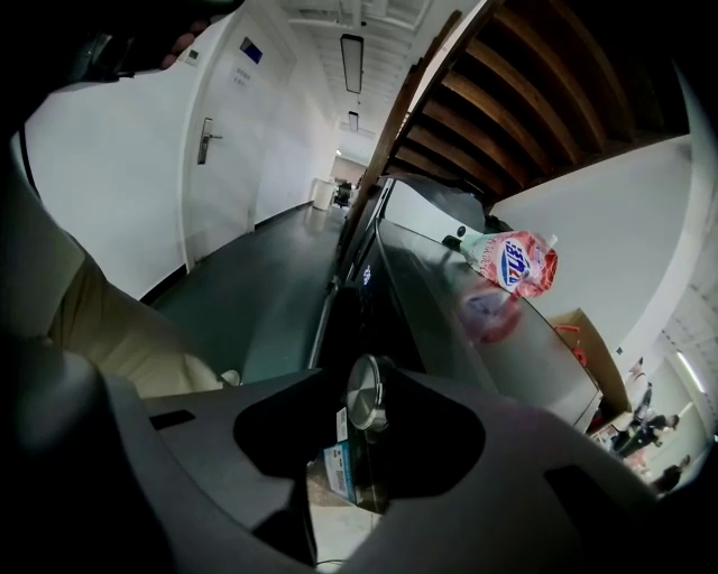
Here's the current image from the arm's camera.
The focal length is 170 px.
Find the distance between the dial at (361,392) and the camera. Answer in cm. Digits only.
12.8
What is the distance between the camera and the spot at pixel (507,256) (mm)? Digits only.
353
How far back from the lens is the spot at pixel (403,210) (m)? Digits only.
0.700
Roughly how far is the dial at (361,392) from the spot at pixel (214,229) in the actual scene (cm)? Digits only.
182.1
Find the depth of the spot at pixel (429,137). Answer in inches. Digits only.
43.1
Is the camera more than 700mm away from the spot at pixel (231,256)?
yes
